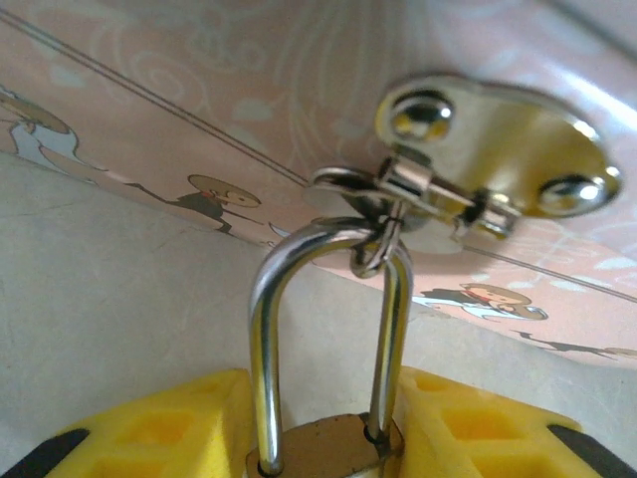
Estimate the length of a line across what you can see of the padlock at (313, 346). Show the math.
Actual span: about 2.8 cm
Edge pixels: (251, 345), (402, 349)
Apparent span = sqrt((402 - 251)^2 + (349 - 345)^2) = 151 px
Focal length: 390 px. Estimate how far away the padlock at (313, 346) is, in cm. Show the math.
Depth = focal length * actual span / apparent span = 390 * 2.8 / 151 = 7.2 cm
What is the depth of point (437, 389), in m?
0.077
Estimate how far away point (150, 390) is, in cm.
8.8
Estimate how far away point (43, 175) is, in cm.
8.9
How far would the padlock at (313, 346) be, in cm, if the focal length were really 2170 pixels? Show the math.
Depth = focal length * actual span / apparent span = 2170 * 2.8 / 151 = 40.2 cm
